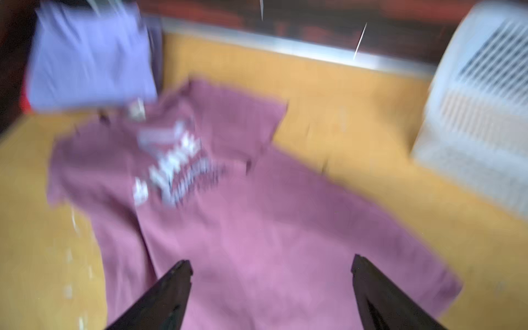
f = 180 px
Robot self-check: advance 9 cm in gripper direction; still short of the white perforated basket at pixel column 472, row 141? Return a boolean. true
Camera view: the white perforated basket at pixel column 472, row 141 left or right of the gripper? Right.
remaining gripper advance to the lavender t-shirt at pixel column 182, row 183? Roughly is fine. About 20 cm, forward only.
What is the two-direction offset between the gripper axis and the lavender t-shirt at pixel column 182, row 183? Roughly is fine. It's 14 cm to the left and 8 cm down.
